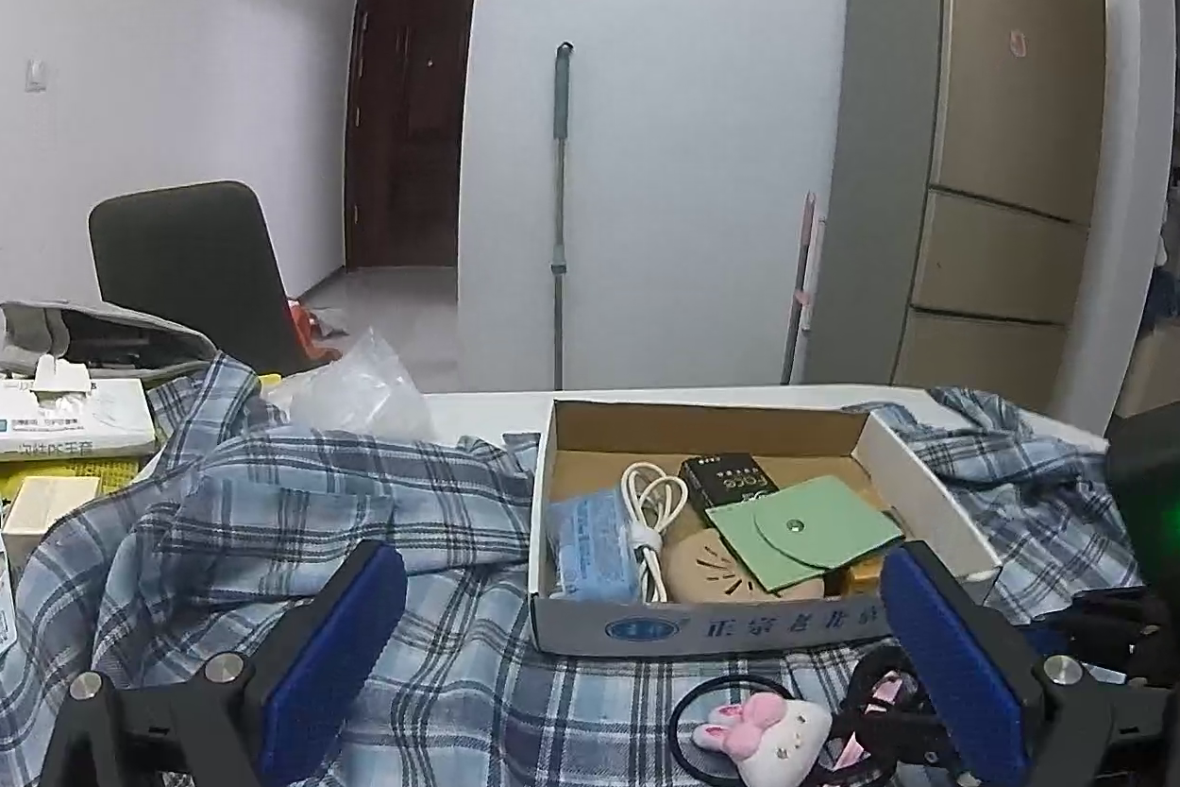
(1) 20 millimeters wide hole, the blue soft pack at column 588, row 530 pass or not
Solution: no
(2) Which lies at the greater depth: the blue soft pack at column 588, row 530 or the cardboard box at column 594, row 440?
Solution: the cardboard box
